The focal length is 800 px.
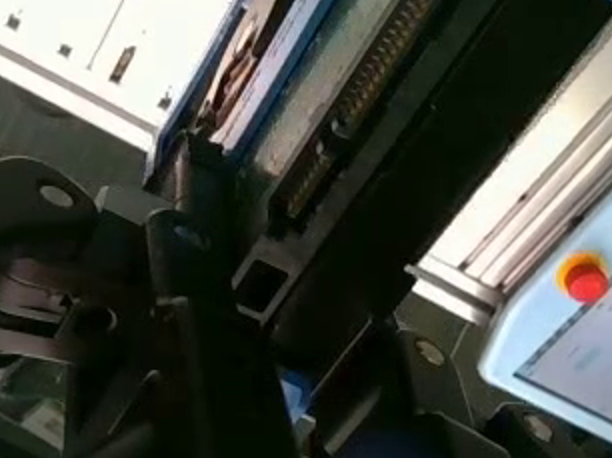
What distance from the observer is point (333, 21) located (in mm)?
141

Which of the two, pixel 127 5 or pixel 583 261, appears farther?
pixel 583 261

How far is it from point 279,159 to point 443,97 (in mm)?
34

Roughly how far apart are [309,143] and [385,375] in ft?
0.12

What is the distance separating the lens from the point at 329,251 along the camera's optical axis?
11.9cm

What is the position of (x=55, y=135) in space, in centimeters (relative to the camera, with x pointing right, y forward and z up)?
(-47.7, 147.6, 17.9)

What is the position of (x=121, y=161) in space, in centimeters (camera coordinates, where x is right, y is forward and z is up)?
(-35.8, 151.5, 13.2)

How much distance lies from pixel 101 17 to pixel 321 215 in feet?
1.56

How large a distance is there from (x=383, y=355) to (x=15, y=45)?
50.3 cm

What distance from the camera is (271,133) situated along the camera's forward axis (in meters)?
0.15

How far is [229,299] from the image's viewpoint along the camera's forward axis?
103 millimetres

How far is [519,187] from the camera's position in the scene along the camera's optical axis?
2.097 feet

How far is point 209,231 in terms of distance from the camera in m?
0.12

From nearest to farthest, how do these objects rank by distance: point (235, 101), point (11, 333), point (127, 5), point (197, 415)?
point (197, 415)
point (11, 333)
point (235, 101)
point (127, 5)

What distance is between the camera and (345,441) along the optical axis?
121 mm

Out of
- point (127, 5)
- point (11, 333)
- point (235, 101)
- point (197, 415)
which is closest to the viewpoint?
point (197, 415)

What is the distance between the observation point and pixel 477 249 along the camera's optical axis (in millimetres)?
666

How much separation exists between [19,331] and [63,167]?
149.2 centimetres

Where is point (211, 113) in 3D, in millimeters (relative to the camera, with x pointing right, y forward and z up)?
(-23, 190, 28)

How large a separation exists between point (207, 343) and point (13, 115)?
1.48 m

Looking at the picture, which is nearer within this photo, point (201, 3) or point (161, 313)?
point (161, 313)

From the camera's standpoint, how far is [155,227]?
11.3cm
